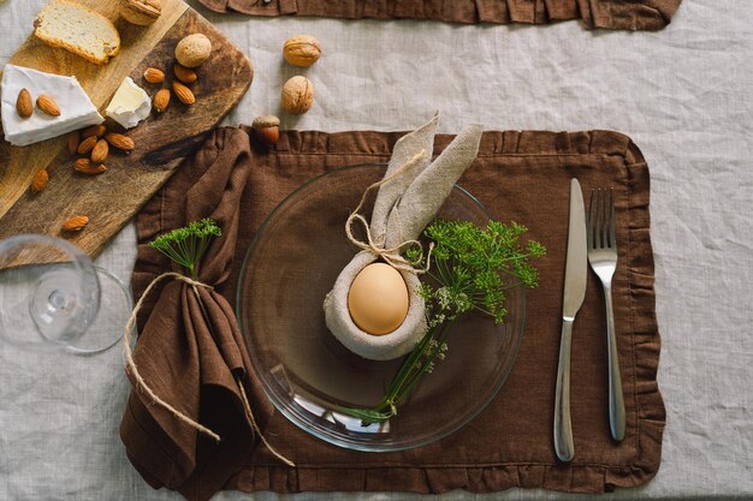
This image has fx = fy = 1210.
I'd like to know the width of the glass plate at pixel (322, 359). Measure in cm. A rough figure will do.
about 22 centimetres
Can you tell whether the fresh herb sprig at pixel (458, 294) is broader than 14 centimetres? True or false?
false
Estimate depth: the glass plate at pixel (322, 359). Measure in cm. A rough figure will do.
about 92 centimetres
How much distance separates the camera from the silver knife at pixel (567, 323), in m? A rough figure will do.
about 0.94 metres
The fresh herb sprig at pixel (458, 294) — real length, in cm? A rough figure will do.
about 18 centimetres
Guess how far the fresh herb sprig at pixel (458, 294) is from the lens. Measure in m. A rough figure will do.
about 0.88 metres
